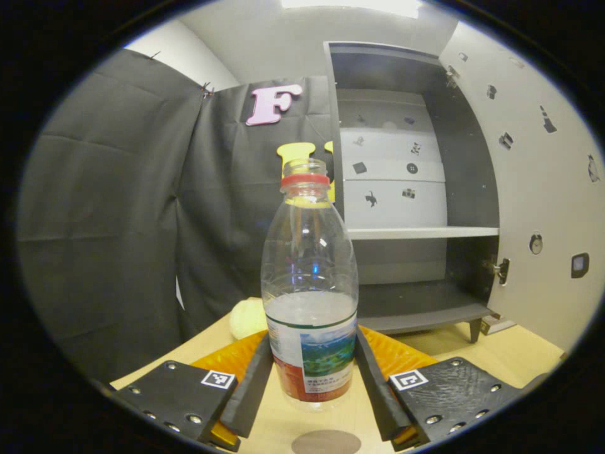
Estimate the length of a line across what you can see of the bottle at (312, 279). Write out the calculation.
Real span: about 5.5 cm
Endpoints: (261, 279), (357, 279)
Span in pixels = 357 - 261 = 96 px
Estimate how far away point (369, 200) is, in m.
0.620
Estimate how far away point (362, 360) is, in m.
0.093
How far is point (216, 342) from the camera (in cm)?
42.4
